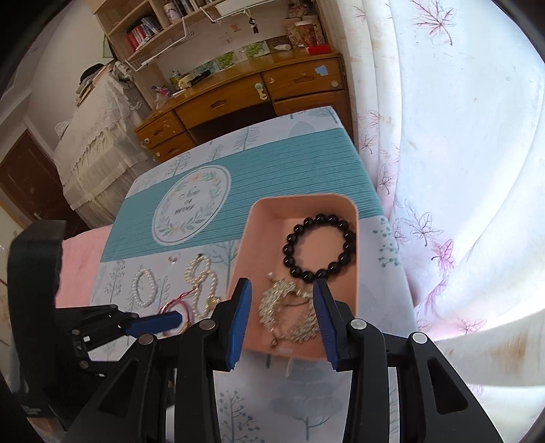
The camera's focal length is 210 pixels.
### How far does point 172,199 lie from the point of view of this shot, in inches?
16.2

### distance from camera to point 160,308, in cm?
27.0

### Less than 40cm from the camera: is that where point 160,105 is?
no

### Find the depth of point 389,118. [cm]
37.3

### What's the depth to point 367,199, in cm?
26.4

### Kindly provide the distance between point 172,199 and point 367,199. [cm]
38.7

